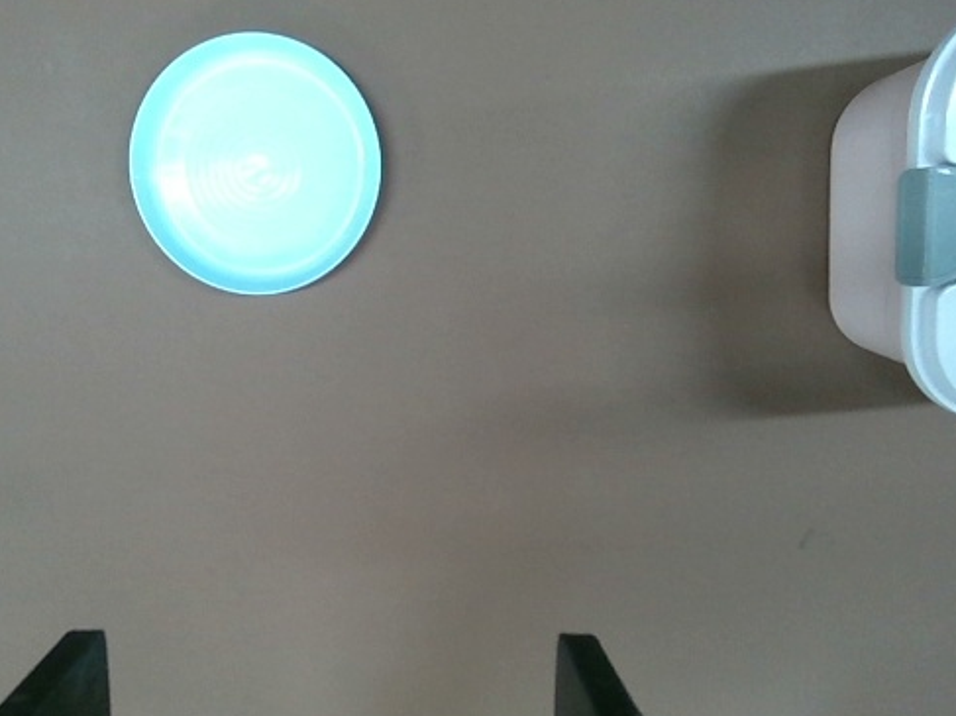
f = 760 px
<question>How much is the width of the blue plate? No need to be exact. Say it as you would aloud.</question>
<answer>one hundred eighty-four millimetres</answer>
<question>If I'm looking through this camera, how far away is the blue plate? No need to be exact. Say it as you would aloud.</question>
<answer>five hundred sixty-two millimetres</answer>
